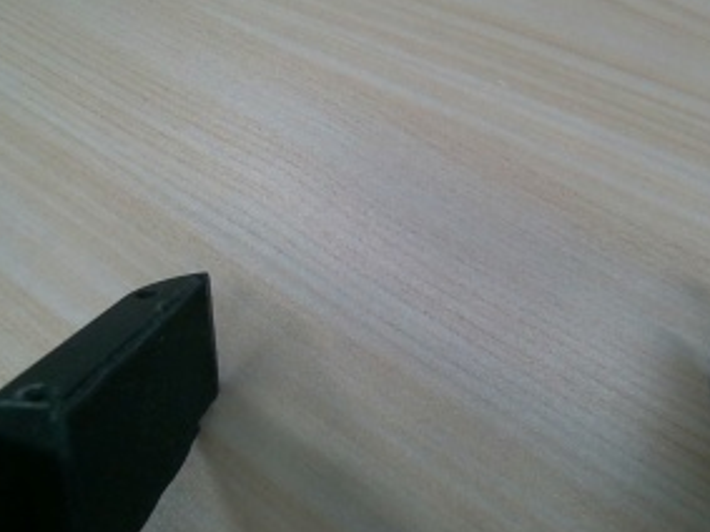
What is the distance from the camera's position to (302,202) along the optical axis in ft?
0.400

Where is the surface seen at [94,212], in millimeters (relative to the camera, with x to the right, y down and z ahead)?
(-57, -12, 126)

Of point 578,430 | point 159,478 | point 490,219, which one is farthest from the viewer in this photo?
point 490,219

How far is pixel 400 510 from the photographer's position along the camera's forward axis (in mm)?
93

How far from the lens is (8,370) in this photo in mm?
112

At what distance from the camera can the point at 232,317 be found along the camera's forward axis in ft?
0.366

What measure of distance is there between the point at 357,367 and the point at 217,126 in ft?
0.226

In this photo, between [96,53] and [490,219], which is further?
[96,53]

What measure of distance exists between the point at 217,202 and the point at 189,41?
0.172 ft

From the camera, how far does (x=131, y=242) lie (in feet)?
0.399

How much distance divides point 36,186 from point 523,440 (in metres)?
0.119

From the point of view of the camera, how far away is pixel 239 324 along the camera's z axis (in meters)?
0.111

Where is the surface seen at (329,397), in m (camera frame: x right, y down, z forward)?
(-0.004, 0.024, 0.102)

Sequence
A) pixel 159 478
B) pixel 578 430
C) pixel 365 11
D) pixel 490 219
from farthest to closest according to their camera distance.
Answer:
pixel 365 11
pixel 490 219
pixel 578 430
pixel 159 478

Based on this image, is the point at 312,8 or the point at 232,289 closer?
the point at 232,289

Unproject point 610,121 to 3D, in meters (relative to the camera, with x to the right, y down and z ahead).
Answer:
(0.061, -0.034, 0.123)

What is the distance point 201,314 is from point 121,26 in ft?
0.357

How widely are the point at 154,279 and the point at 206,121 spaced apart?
4.2 centimetres

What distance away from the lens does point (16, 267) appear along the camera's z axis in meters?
0.122

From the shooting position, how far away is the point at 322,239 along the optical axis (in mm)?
117

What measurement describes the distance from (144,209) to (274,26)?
0.061 meters

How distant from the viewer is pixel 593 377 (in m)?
0.098

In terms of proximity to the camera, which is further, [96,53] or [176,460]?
[96,53]
